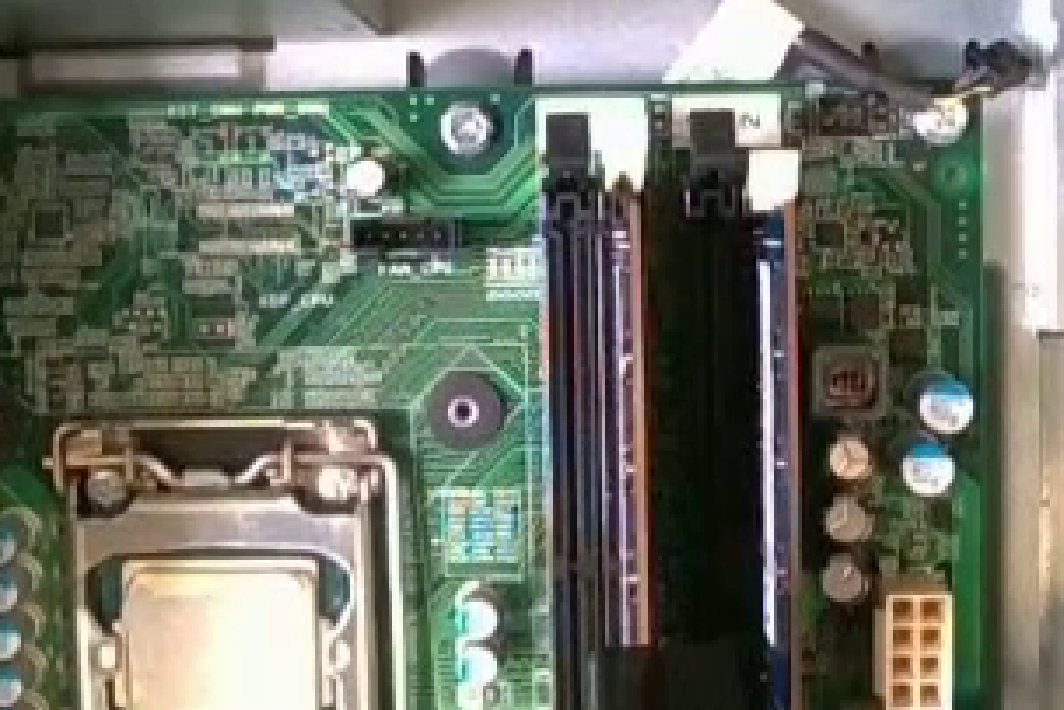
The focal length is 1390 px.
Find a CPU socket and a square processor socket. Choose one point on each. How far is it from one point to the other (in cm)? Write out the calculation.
CPU socket: pixel (225, 575), depth: about 21.1 cm
Square processor socket: pixel (218, 687), depth: about 21.2 cm
Offset across the image: about 1.8 cm
Depth offset = 21.2 - 21.1 = 0.1 cm
Distance = sqrt(offset across the image^2 + depth offset^2) = sqrt(1.8^2 + 0.1^2) = 1.8 cm
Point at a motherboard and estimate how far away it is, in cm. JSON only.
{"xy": [1, 494], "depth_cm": 21.6}
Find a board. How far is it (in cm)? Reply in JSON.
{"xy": [110, 260], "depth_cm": 21.3}
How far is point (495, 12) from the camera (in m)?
0.220
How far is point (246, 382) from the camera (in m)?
0.214
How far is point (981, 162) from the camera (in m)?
0.212
